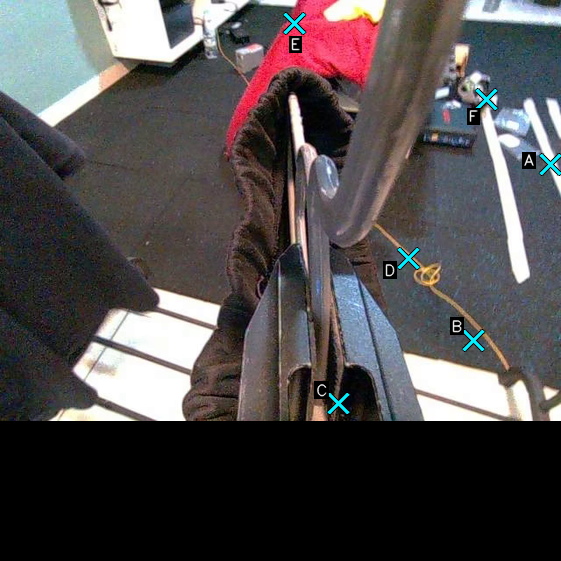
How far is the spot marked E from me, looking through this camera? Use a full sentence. The distance from the camera to the spot marked E is 45.3 in.
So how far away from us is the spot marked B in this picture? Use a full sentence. In camera coordinates, the spot marked B has a depth of 34.7 in.
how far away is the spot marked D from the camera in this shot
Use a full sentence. From where the picture was taken, the spot marked D is about 41.4 in away.
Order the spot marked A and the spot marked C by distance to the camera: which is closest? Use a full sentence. Comparing the spot marked A with the spot marked C, the nearer to the camera is the spot marked C.
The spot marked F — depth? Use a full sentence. The spot marked F lies at roughly 63.7 in from the camera.
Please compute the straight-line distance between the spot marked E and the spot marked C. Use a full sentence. A straight line from the spot marked E to the spot marked C would be 49.4 in long.
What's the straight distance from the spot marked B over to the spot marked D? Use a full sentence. Between the spot marked B and the spot marked D, the distance is 10.6 in.
